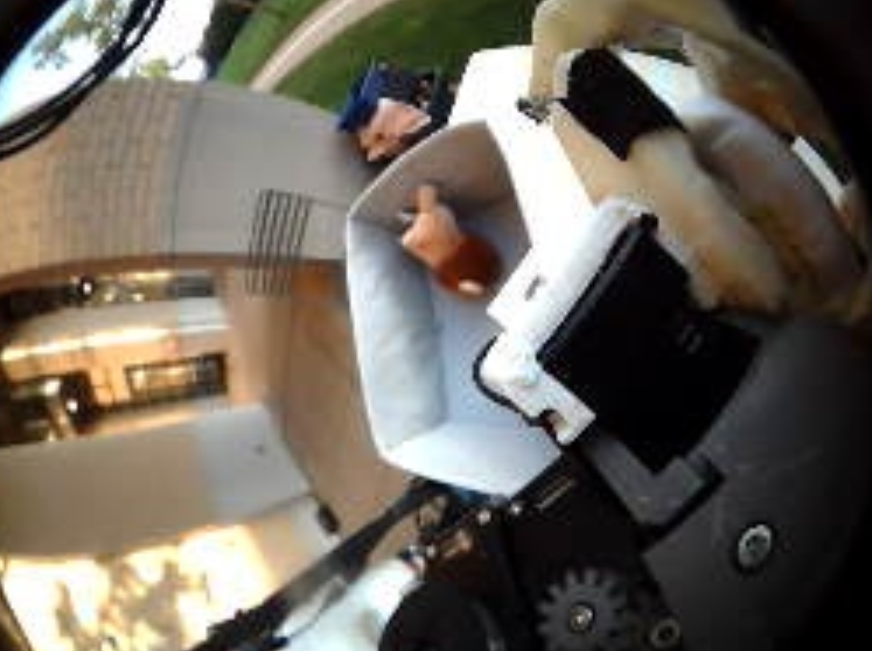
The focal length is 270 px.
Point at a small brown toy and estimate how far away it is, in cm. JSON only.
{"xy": [464, 260], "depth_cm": 32.7}
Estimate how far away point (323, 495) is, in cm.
284.8
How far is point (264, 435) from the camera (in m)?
3.62
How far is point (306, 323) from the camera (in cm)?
257.3
